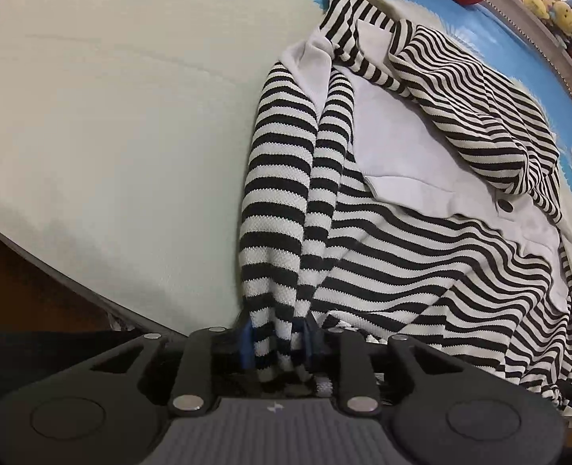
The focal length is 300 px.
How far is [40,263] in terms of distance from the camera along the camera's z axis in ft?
0.527

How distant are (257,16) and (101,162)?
0.252 meters

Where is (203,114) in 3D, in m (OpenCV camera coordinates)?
(-0.068, -0.099, 0.227)

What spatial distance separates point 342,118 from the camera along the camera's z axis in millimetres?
197

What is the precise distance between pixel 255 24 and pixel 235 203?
0.761 feet

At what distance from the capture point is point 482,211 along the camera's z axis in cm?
22.4

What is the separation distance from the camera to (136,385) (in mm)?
59

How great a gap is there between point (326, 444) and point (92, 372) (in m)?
0.061

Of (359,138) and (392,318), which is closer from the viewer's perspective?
(392,318)

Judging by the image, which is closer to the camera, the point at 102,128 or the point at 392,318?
the point at 392,318

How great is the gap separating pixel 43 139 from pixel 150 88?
0.356ft

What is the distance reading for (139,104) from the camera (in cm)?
21.6

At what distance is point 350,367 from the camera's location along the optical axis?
2.96 inches

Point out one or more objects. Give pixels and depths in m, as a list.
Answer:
- plain white panel (417, 155): 0.227 m
- pale sheet (107, 119): 0.205 m

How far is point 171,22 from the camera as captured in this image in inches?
9.98

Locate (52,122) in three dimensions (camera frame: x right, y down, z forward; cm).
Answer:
(-20.9, -10.3, 19.1)

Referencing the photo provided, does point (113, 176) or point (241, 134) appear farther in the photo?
point (241, 134)

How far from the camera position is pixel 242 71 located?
25.1cm
